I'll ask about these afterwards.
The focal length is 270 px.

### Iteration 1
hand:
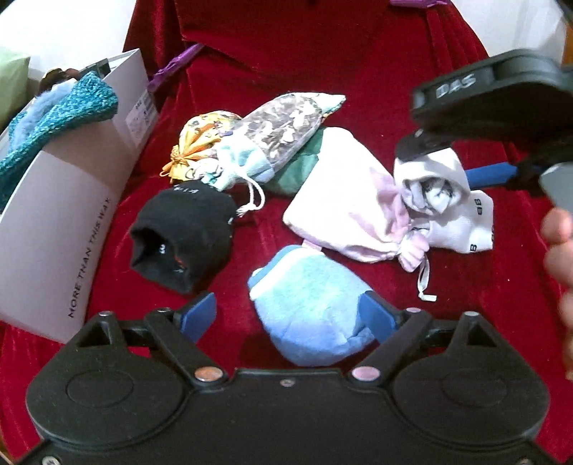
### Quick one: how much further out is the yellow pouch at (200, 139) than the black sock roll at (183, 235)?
By about 0.068 metres.


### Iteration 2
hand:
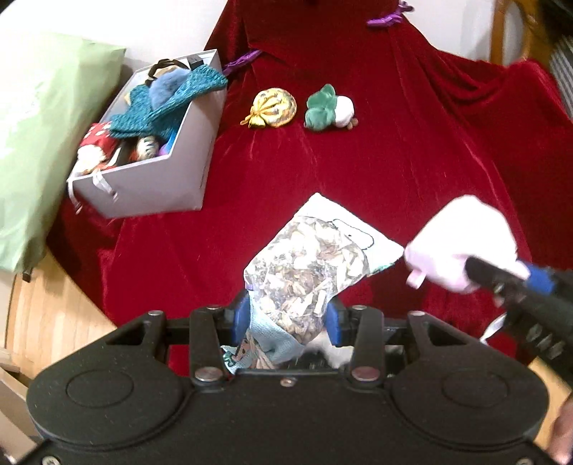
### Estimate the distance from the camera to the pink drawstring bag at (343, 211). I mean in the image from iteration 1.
0.173 metres or so.

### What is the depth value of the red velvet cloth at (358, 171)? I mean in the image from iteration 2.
I'd estimate 0.364 metres.

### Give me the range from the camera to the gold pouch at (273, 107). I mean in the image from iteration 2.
I'd estimate 0.389 metres.

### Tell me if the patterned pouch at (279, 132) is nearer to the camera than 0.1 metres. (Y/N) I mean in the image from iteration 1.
N

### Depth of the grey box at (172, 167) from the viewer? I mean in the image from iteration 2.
About 0.271 metres.

